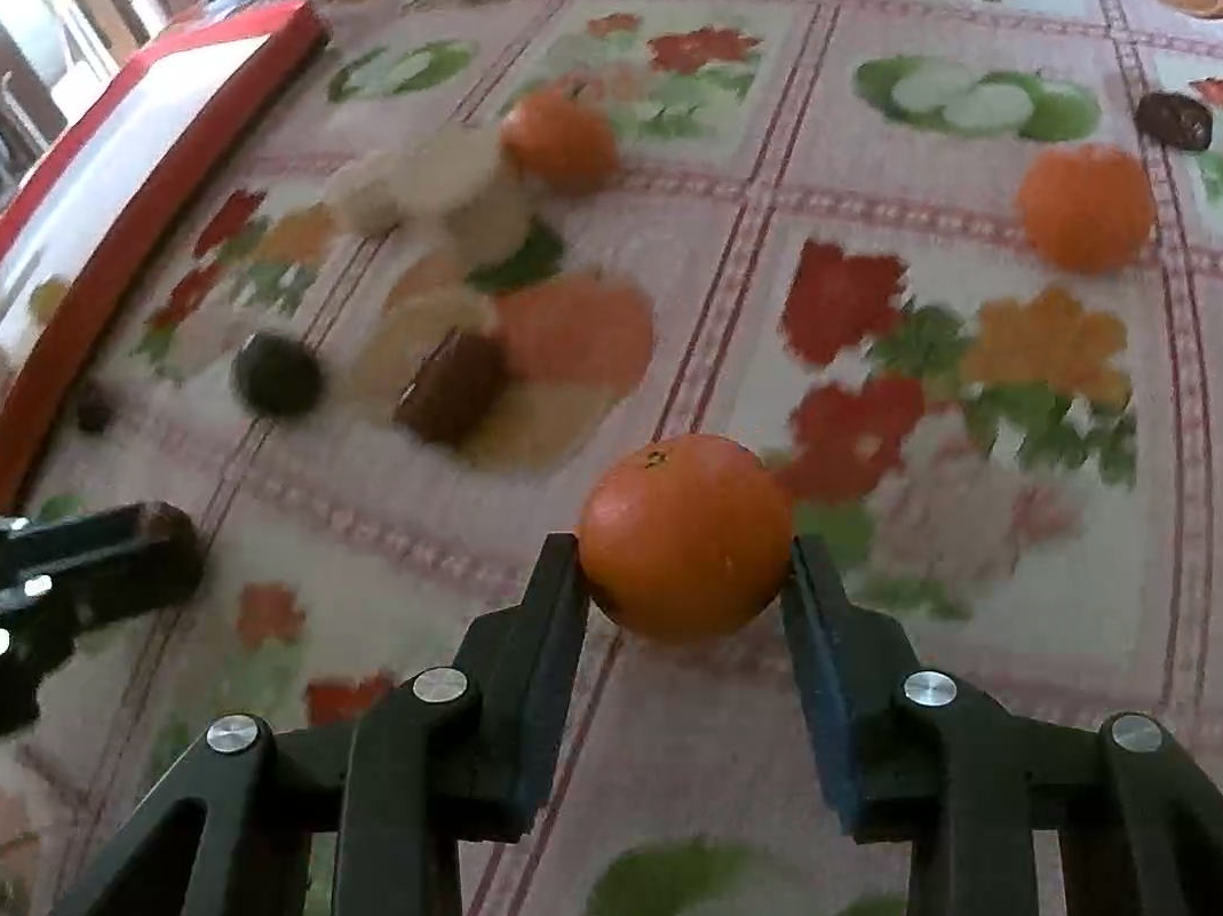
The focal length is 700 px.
Does the orange located at (684,526) measure wider than 2 centimeters across?
yes

depth of the orange located at (684,526)
The estimated depth of the orange located at (684,526) from the camera is 10 centimeters.

